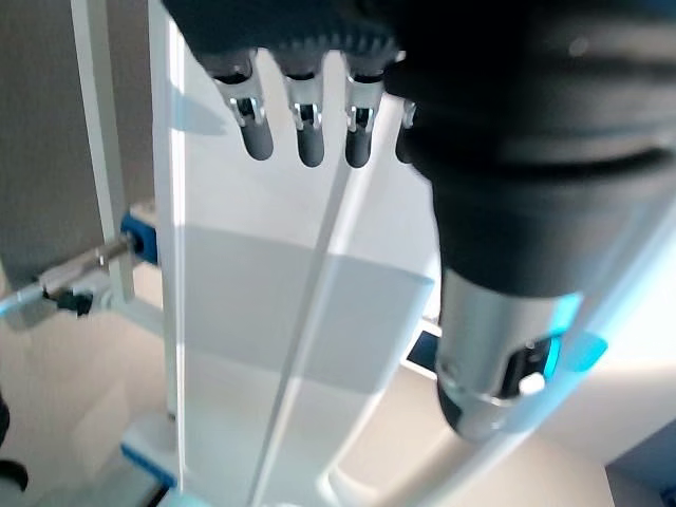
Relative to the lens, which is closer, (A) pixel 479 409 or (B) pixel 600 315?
(A) pixel 479 409

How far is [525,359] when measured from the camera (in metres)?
0.07

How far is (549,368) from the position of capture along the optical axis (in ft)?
0.23

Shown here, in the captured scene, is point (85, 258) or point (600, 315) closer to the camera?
point (600, 315)

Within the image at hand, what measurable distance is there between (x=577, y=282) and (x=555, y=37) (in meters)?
0.04

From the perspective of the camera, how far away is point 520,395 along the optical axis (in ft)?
0.24

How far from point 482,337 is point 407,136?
0.138ft

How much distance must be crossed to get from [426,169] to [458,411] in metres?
0.06

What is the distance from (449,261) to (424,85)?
32mm

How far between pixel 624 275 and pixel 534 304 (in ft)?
0.37

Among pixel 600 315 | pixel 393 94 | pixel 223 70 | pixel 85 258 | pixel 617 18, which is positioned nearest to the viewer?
pixel 617 18

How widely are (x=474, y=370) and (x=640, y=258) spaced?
11.0 centimetres

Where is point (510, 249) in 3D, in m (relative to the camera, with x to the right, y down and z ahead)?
(0.028, -0.004, 0.056)

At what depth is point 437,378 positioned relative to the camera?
0.09 metres

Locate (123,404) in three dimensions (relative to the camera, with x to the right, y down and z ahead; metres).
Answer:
(-0.652, 0.387, 0.984)

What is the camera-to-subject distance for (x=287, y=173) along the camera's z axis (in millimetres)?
216

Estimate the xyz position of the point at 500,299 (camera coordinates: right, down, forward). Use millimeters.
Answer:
(29, 5, 61)

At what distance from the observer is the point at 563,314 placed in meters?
0.06

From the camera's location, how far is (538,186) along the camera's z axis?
48 mm

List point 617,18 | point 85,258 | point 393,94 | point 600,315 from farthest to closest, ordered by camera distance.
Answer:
1. point 85,258
2. point 600,315
3. point 393,94
4. point 617,18

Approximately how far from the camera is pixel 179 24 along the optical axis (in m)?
0.07

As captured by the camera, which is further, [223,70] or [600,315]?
[600,315]

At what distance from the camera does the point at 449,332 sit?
75 mm
